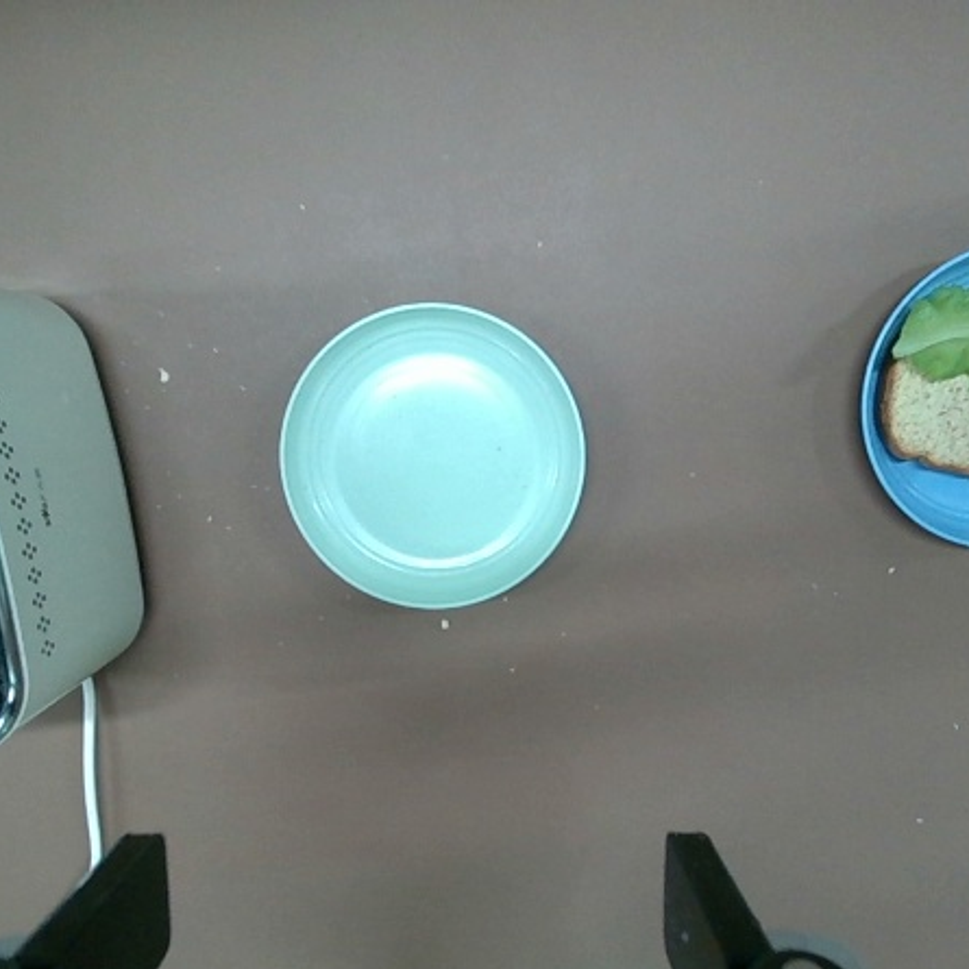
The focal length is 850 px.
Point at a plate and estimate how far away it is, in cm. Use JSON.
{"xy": [434, 451], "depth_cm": 56.3}
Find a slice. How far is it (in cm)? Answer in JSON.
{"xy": [937, 425], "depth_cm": 54.6}
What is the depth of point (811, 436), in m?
0.567
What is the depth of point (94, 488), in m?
0.515
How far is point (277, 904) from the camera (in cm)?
62.9
